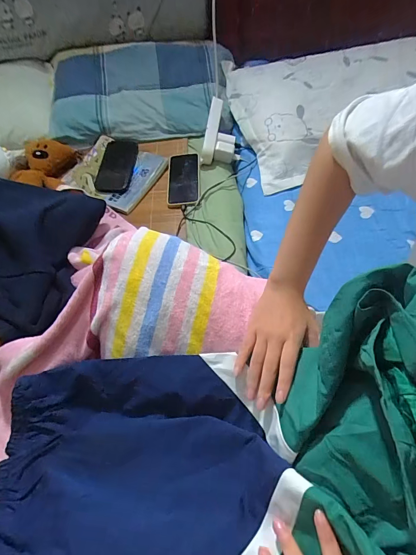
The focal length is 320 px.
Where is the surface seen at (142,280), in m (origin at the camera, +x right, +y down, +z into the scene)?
(-0.089, 0.004, 0.433)

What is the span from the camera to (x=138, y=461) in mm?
365

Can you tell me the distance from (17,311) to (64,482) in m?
0.321

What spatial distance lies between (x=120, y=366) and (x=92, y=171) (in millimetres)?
580

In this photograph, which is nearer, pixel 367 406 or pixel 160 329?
pixel 367 406

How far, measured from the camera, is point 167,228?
74.8cm

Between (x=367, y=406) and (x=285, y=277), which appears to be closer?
(x=367, y=406)

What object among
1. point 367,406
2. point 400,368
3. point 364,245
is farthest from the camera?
point 364,245

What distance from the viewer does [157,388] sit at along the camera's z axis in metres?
0.401

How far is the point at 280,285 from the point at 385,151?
7.50 inches

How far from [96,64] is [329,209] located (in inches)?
34.49

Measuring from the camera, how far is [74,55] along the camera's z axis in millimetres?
910

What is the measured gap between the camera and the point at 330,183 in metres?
0.359

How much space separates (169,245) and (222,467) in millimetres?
288

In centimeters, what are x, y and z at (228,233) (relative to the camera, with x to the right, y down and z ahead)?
(4.4, -9.5, 69.7)

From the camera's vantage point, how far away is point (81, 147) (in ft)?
2.869

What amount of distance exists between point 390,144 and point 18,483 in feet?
1.760

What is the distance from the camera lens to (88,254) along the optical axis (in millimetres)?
623

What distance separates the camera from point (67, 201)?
2.176 feet

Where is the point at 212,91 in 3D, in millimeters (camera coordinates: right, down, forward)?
(13, -497, 856)

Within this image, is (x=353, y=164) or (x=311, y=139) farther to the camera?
(x=311, y=139)

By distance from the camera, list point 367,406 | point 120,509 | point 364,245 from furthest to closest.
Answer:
1. point 364,245
2. point 120,509
3. point 367,406

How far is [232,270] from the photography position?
19.02 inches
